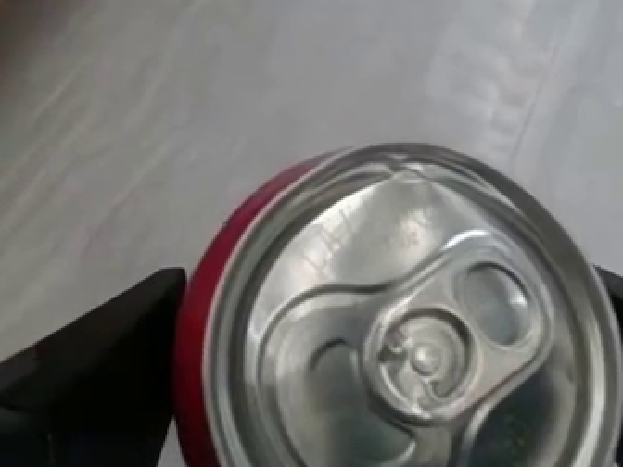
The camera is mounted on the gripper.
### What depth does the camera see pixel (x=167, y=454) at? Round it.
19 cm

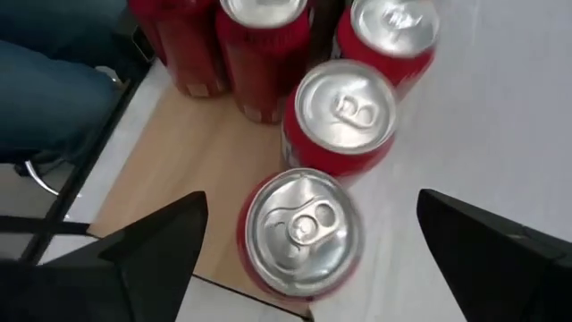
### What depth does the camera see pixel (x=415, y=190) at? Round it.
30 cm

